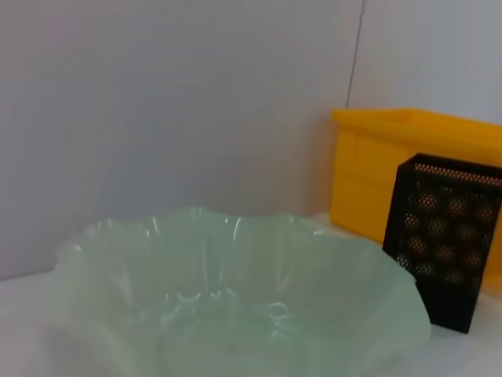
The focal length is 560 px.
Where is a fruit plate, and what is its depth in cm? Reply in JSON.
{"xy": [91, 265], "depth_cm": 34.3}
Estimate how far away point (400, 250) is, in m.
0.408
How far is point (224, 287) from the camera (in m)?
0.406
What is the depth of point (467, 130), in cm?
59.5
